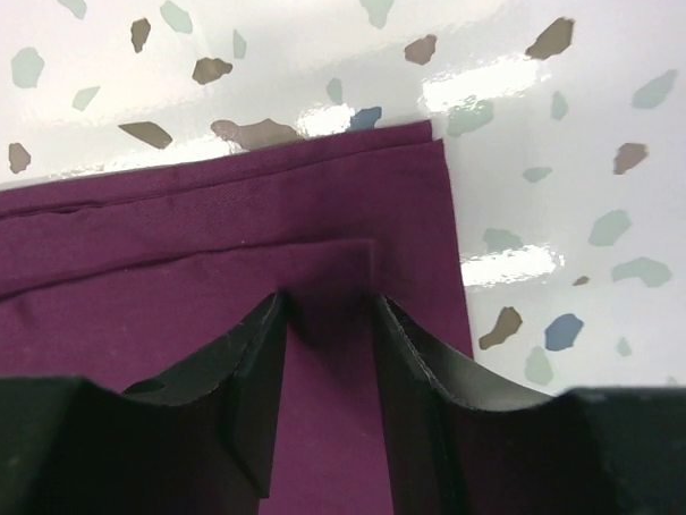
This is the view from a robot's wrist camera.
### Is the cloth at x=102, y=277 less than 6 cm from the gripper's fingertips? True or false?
False.

